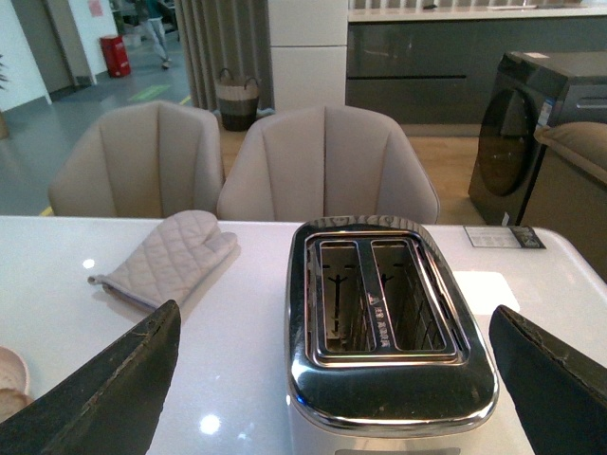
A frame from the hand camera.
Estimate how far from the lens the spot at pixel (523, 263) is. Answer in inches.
Somewhere near 26.5 in.
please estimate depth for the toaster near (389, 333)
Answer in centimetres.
It's about 29.5 cm away.
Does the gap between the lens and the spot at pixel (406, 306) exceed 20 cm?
yep
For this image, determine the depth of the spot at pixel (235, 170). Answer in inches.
Depth: 34.5 in.
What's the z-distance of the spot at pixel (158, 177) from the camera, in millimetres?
It's roughly 1023 mm from the lens.
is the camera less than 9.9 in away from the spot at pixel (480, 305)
nope
